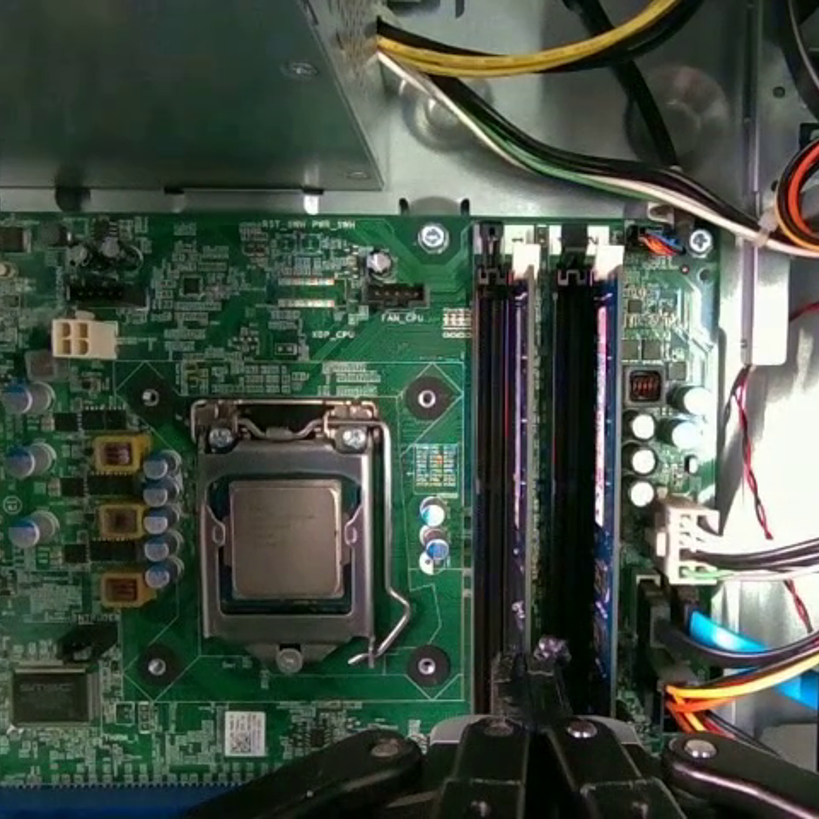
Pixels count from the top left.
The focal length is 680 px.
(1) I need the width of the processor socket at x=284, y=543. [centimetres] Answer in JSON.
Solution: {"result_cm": 2.9}
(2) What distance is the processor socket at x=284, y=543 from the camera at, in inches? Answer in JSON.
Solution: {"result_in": 7.1}
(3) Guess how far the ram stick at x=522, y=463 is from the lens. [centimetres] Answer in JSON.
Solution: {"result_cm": 17.9}
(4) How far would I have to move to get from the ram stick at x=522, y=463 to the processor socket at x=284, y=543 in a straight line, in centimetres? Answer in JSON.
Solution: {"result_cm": 6.7}
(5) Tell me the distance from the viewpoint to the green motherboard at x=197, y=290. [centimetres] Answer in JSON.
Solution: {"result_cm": 18.2}
